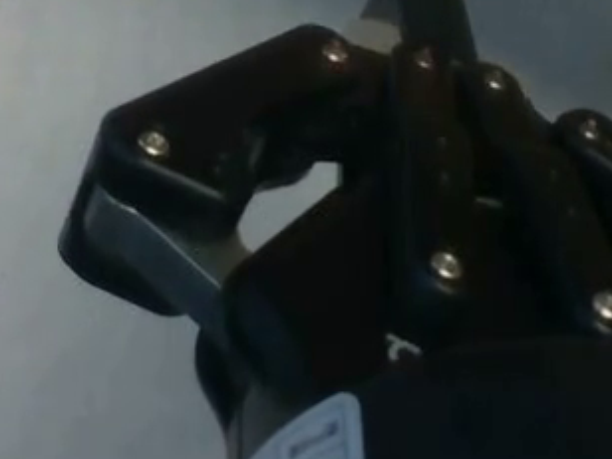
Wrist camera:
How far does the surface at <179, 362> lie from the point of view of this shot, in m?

0.381 m

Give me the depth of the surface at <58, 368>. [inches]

14.9 in

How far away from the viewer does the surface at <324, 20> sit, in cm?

36.8 cm

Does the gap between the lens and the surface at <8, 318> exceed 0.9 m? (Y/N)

N

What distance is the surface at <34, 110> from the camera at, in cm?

36.5 cm

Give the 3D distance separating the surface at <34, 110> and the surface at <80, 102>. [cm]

1.4 cm

